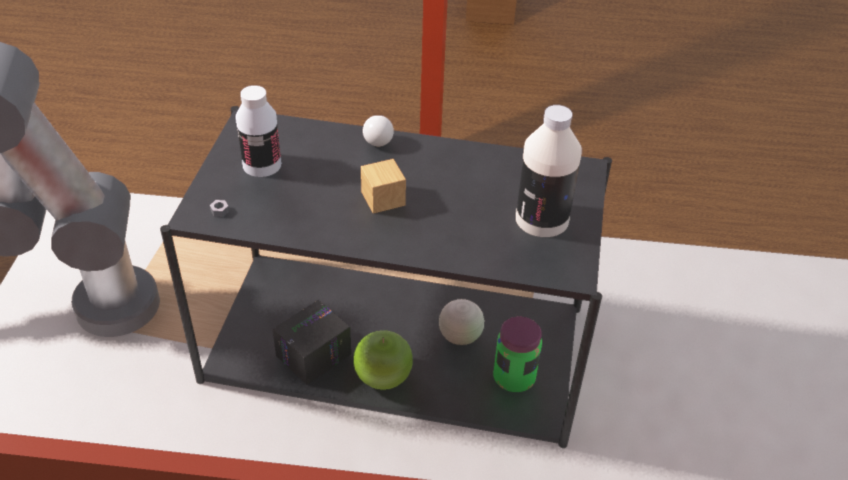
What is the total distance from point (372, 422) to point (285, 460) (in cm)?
13.0

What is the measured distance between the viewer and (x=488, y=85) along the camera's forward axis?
11.388ft

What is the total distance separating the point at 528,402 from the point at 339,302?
0.332 metres

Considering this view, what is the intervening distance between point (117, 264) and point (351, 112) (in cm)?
207.4

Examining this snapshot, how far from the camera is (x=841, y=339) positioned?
1.409 meters

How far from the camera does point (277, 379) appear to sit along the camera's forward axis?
1313 mm

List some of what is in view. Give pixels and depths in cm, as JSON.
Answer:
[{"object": "ball", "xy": [378, 131], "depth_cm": 121.1}, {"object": "bottle", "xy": [549, 175], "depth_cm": 105.3}]

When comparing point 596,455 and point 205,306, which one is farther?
point 205,306

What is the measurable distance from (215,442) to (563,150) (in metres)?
0.614

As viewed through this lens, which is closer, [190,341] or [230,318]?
[190,341]

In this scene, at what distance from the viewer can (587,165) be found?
122.1 cm

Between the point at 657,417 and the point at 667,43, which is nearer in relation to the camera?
the point at 657,417

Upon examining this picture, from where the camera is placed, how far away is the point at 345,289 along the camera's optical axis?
1.442 meters

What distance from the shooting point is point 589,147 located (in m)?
3.214

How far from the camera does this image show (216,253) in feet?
4.949

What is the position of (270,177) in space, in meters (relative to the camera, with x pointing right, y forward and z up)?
(-0.197, 1.188, 0.080)

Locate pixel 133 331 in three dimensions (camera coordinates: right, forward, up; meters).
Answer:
(-0.434, 1.379, -0.137)

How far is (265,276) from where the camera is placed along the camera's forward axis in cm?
145.8
